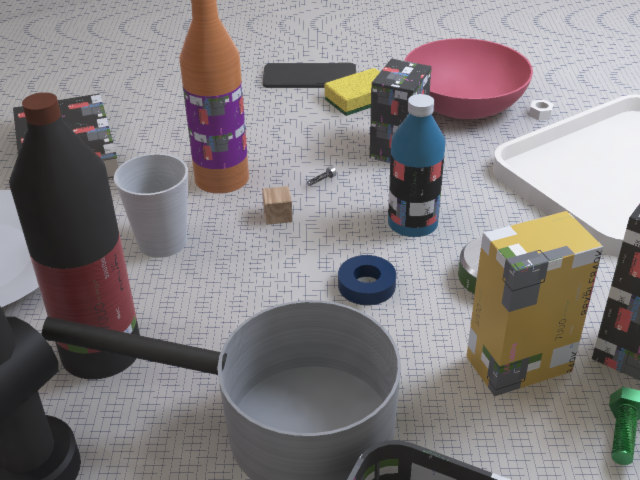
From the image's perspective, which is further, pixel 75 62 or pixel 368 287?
pixel 75 62

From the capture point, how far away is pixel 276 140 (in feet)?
4.19

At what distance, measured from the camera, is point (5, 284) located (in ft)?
3.38

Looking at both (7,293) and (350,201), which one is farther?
(350,201)

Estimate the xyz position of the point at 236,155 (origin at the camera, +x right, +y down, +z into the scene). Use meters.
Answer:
(-0.111, -0.112, 1.149)

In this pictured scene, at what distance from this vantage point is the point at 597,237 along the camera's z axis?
1061 millimetres

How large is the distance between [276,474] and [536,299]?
11.50 inches

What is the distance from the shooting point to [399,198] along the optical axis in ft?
3.50

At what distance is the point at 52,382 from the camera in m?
0.91

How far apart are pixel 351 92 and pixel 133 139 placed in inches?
13.30

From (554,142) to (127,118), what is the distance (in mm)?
645

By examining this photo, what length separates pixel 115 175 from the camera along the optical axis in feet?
3.37

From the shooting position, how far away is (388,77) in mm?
1168

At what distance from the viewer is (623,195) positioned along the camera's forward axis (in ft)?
3.78

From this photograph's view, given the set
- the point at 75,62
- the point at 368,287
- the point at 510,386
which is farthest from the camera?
the point at 75,62

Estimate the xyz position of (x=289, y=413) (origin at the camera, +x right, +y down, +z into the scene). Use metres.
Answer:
(-0.031, 0.175, 0.871)

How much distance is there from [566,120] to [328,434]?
2.347 feet
